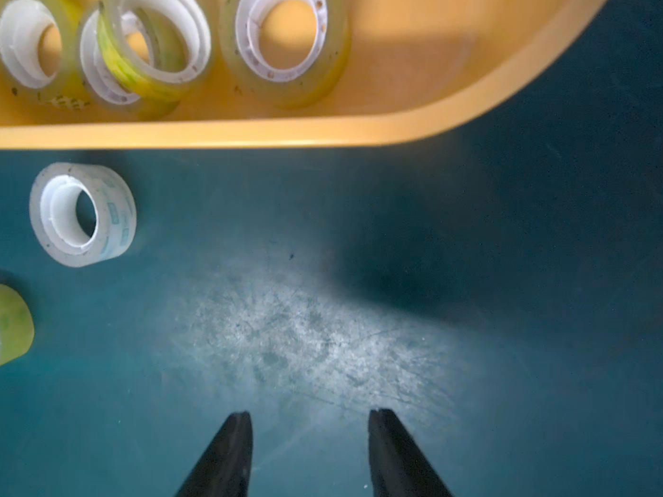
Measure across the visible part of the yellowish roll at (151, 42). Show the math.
Physical span: about 4.2 cm
Opposite edges: (98, 42), (212, 42)
Apparent span = 212 - 98 = 114 px
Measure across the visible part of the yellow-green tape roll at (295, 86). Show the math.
Physical span: about 5.0 cm
Opposite edges: (221, 45), (349, 45)
Apparent span = 349 - 221 = 128 px
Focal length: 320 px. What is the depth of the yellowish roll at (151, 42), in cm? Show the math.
Depth = focal length * physical span / apparent span = 320 * 4.2 / 114 = 11.8 cm
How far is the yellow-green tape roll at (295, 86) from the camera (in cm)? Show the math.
Depth = focal length * physical span / apparent span = 320 * 5.0 / 128 = 12.5 cm
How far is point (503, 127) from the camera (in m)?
0.12
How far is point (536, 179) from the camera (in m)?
0.12
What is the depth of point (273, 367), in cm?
16.1
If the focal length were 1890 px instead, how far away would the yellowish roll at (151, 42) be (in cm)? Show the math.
Depth = focal length * physical span / apparent span = 1890 * 4.2 / 114 = 69.6 cm
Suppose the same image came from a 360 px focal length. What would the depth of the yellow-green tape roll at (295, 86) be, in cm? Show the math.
Depth = focal length * physical span / apparent span = 360 * 5.0 / 128 = 14.1 cm
